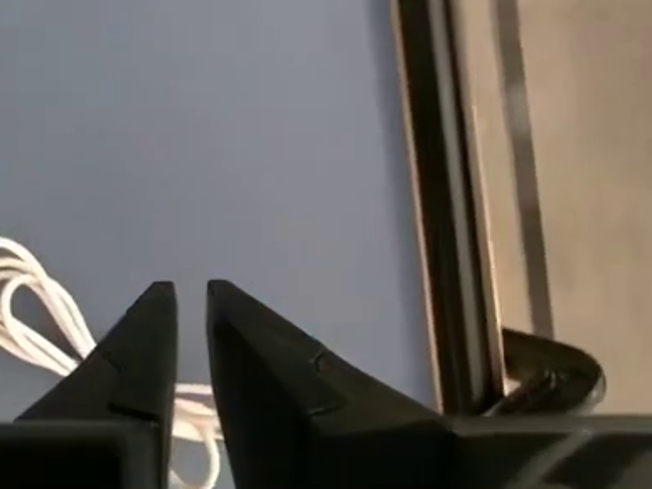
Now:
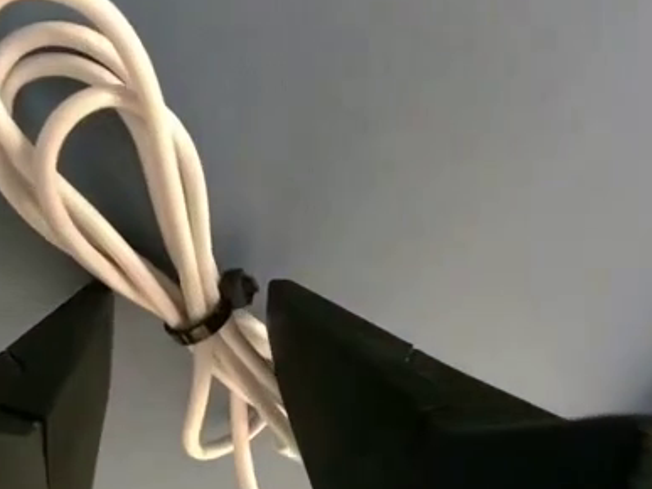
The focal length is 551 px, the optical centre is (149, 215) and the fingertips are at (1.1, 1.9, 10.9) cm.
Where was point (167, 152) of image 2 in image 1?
[54, 296]
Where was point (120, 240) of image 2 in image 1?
[47, 341]
